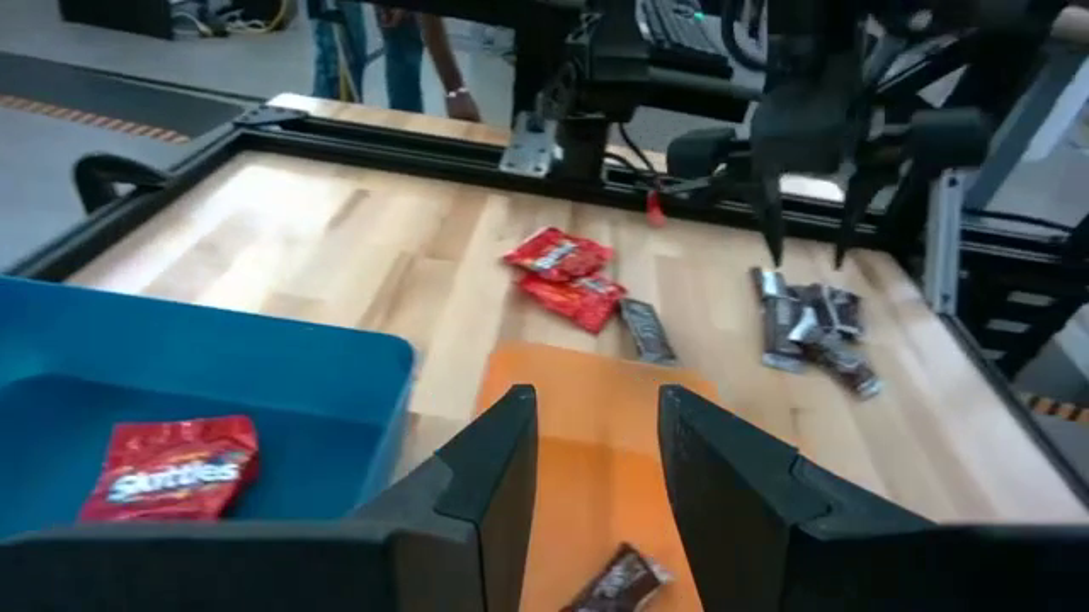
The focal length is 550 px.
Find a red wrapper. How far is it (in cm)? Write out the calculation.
Location: (179, 466)
Opposite edges: (104, 468), (256, 468)
Apparent size = 256 - 104 = 152 px
True size ≈ 7.3 cm
Depth = focal length × true size / apparent size = 550 × 7.3 / 152 = 26.4 cm
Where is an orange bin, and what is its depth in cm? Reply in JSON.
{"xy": [603, 502], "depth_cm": 31.7}
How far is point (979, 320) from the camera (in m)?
0.639
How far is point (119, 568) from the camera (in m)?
0.035
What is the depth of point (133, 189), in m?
0.470
